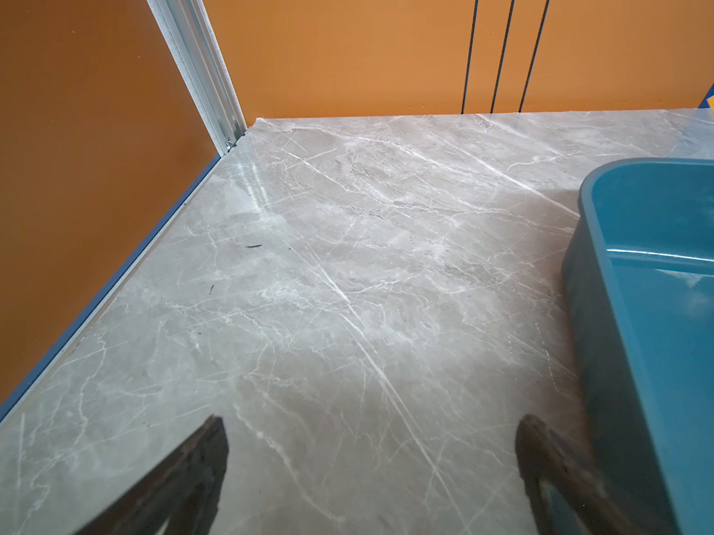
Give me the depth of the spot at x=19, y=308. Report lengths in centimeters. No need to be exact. Roughly 25 cm.
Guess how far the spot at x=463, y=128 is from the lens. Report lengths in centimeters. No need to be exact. Roughly 36 cm.
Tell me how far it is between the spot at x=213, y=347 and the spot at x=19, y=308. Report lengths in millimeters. Roughly 169 mm.
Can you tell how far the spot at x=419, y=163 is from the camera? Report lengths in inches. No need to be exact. Roughly 13 in.
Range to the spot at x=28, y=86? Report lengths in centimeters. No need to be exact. Roughly 24 cm.
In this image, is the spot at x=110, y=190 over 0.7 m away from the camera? No.
